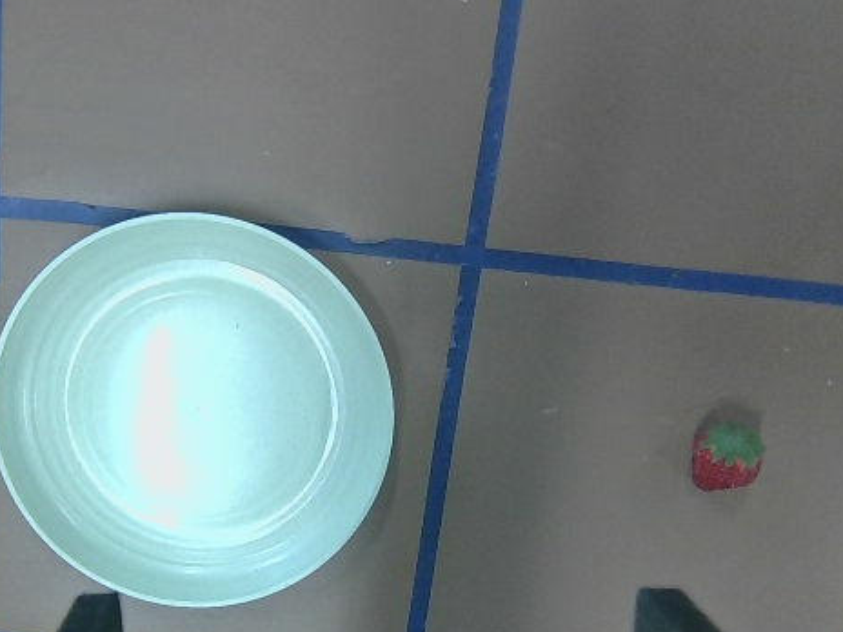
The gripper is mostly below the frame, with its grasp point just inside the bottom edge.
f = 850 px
How close are the fingertips to the strawberry at pixel 727,451, distance-wise, in millimetres? No need to be exact. Leave out the unit. -> 314
Is the plate at pixel 195,402 right of the gripper or left of it? -> left
i need the depth for the plate at pixel 195,402
Report lengths in millimetres. No need to be exact. Leave out the unit. -> 431
